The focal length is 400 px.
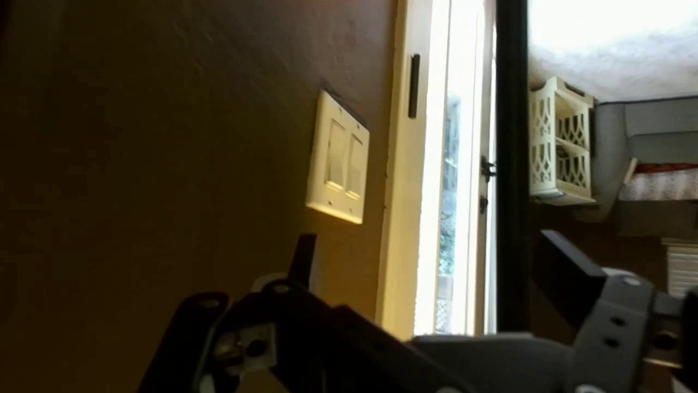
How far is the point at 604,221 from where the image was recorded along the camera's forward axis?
3.172 metres

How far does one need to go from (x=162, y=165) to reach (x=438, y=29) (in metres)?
0.812

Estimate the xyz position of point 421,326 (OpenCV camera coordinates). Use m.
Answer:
(0.136, 0.252, 0.788)

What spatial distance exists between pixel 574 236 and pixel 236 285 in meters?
3.686

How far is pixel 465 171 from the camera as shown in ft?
4.266

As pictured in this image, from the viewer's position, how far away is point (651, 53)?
2.191 m

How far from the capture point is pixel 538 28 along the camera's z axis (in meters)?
2.119

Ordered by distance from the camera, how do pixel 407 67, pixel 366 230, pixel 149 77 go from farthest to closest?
pixel 407 67
pixel 366 230
pixel 149 77

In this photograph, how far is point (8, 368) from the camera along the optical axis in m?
0.169

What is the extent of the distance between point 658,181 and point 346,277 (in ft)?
10.432

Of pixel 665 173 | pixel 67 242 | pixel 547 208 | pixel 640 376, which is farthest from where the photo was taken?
pixel 547 208

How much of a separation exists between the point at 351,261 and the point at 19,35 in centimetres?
35.8

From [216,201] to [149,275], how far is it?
0.066m

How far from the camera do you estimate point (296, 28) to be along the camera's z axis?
351mm

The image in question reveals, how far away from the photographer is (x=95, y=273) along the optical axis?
20.1 cm

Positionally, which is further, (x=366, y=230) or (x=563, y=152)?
(x=563, y=152)

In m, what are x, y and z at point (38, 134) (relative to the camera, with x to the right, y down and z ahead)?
(-0.139, -0.029, 0.177)

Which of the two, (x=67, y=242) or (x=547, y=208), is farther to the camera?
(x=547, y=208)

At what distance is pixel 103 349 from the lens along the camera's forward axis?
205 mm

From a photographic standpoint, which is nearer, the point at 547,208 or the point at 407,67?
the point at 407,67

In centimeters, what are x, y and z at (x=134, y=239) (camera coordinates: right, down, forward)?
(-12.0, 2.2, 22.1)

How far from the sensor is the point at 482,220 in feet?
4.281

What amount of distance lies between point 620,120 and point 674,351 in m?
3.276
